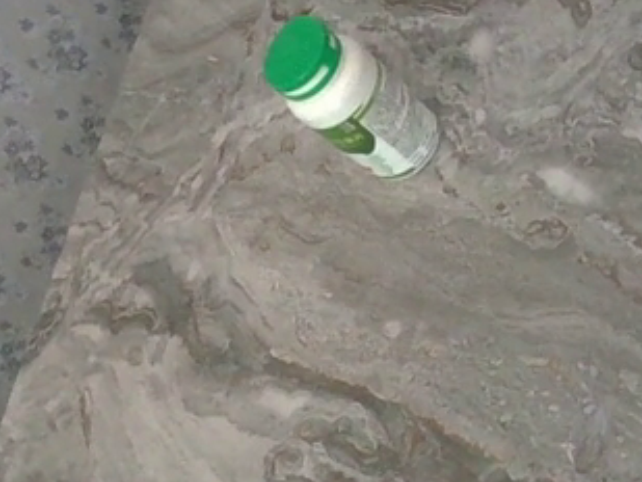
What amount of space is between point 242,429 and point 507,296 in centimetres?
17.9

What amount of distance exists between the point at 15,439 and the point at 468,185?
41.4 centimetres

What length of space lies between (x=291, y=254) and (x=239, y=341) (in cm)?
6.5

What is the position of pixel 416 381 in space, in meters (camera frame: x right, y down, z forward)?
(0.048, 0.073, 0.427)

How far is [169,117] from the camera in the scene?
65.8 centimetres

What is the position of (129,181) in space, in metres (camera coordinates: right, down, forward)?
(-0.159, -0.049, 0.661)

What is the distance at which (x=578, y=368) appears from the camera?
0.380 metres

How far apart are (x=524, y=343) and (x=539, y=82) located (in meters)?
0.144

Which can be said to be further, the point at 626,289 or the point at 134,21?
the point at 134,21

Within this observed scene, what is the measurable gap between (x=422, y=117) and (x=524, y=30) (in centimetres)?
7.4

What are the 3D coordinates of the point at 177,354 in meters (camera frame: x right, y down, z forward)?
(-0.099, 0.078, 0.547)

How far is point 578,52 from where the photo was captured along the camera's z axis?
44.3cm

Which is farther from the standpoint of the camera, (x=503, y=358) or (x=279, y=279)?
(x=279, y=279)

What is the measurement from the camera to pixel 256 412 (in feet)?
1.590

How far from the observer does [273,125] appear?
0.574 metres

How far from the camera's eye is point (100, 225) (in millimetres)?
664

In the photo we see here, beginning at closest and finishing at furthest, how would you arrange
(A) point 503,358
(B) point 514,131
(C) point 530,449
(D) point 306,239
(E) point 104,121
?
(C) point 530,449, (A) point 503,358, (B) point 514,131, (D) point 306,239, (E) point 104,121

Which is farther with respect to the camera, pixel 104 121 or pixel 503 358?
pixel 104 121

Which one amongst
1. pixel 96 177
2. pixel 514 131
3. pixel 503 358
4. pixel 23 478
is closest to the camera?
pixel 503 358

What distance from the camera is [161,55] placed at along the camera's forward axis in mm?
703

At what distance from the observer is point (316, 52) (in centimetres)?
40.7

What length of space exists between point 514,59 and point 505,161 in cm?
6.3

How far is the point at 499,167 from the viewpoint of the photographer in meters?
0.447
